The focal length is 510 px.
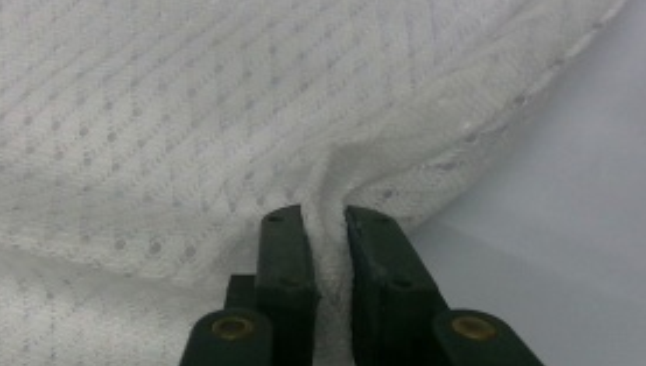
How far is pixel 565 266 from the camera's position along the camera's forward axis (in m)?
0.120

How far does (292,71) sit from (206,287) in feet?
0.190

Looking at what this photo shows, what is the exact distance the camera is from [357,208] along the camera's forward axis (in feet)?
0.341

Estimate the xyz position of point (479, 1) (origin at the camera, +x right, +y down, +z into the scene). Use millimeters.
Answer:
(37, -43, 127)

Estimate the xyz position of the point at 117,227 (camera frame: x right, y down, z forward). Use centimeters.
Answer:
(-5.1, 1.1, 12.2)

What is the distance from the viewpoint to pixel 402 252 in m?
0.085

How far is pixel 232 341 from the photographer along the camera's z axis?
0.065m

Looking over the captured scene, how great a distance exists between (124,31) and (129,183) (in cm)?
4.0

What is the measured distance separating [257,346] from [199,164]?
0.229 ft

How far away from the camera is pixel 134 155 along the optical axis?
0.414 ft

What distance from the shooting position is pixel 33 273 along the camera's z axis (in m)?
0.120

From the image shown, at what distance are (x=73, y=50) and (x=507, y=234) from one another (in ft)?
0.388

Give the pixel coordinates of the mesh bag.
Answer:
(138,92)

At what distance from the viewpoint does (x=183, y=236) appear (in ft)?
0.395

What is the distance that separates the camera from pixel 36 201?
0.126 meters
